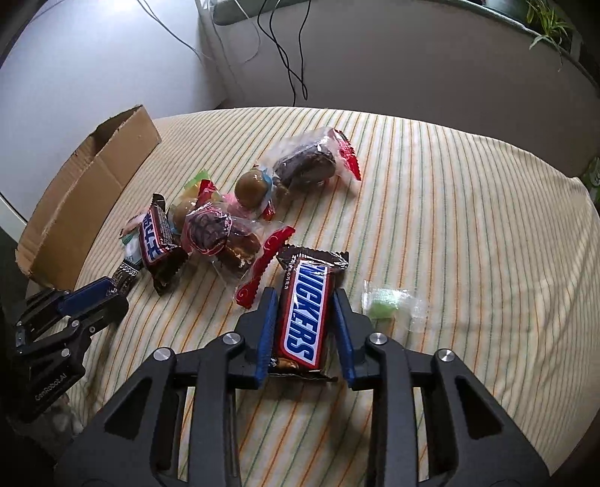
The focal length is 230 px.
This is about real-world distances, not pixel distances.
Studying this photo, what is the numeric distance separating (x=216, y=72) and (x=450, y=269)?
725 millimetres

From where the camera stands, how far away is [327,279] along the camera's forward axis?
117 mm

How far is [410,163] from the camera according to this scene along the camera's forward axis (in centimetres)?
17.4

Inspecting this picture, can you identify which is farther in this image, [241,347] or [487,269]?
[487,269]

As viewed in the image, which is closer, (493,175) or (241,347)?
(241,347)

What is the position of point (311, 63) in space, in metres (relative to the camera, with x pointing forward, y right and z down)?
(0.436, 0.024, -0.413)

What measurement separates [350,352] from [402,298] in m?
0.062

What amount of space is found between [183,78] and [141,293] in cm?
56.1

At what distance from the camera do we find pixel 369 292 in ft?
0.412

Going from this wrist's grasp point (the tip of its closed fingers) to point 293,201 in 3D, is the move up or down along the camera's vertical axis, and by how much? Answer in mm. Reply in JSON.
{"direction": "up", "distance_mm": 62}

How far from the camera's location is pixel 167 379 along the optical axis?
2.13 inches

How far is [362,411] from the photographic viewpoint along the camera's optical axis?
0.090 metres

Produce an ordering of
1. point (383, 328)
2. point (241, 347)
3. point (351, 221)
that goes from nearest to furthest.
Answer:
point (241, 347) < point (383, 328) < point (351, 221)

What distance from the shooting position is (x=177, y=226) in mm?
149

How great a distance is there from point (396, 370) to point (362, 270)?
0.076 metres

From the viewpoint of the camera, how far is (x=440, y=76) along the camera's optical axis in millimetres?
346

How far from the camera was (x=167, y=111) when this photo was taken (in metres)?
0.432

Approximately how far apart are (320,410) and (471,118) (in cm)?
61.9

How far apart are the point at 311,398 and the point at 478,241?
14.7cm

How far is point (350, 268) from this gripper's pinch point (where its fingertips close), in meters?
0.034

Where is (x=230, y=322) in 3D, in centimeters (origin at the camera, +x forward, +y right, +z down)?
(12.6, -4.2, 5.1)

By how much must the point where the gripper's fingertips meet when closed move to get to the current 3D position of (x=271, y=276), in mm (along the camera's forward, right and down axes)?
(10, -19, -12)

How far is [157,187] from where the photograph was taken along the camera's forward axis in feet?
0.674

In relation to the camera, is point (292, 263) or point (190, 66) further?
point (190, 66)

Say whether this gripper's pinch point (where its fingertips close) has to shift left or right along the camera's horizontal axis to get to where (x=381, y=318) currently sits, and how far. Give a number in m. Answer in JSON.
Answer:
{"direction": "right", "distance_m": 0.043}

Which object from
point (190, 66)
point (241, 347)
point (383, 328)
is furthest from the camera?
point (190, 66)

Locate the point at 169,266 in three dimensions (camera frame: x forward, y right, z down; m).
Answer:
(0.136, -0.088, 0.020)
